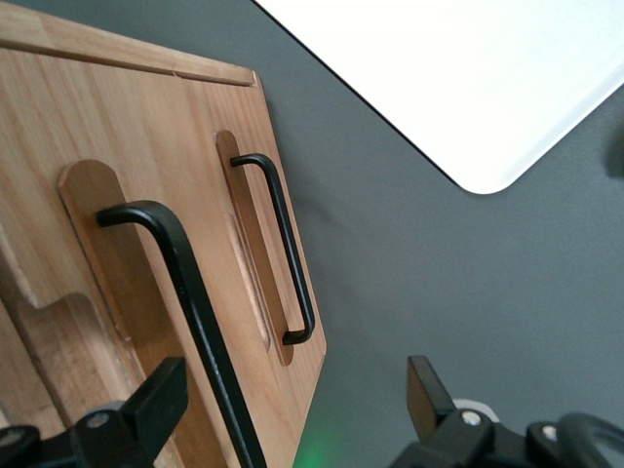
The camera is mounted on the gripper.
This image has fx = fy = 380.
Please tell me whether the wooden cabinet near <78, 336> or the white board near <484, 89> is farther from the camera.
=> The white board
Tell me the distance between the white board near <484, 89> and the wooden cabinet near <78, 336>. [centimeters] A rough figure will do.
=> 37cm
